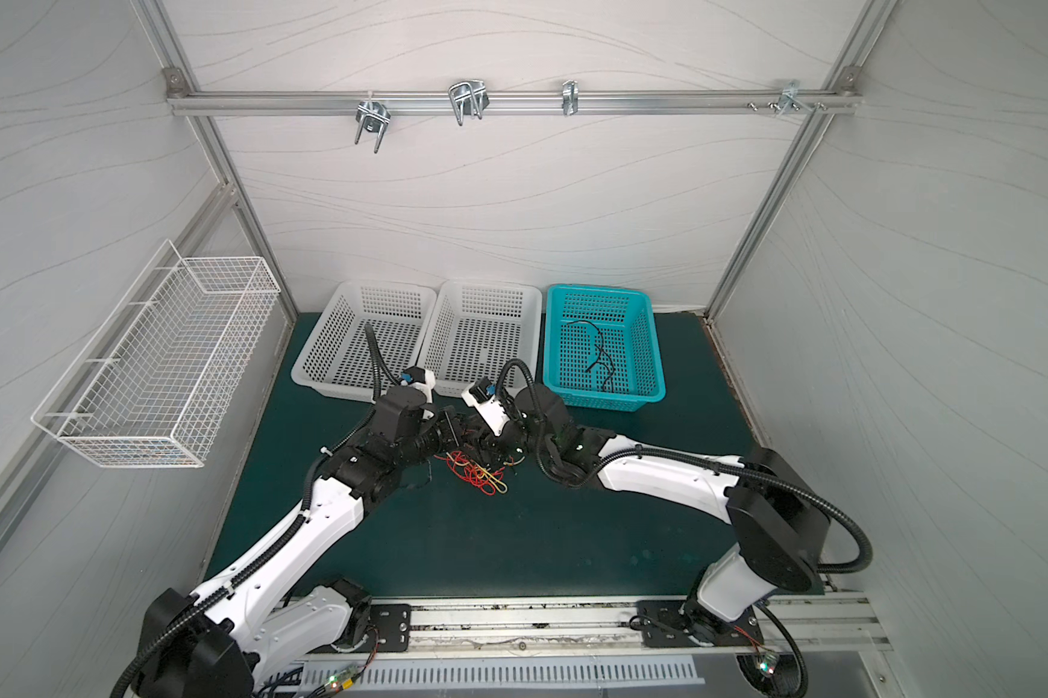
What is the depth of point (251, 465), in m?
0.960
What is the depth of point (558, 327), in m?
1.213
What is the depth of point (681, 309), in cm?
126.8
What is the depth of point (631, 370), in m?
1.115
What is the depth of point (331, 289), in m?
1.162
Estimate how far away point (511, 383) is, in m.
1.090
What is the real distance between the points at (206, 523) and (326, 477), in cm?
52.1
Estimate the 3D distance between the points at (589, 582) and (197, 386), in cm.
72.6
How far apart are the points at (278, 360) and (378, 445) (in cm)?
73.0
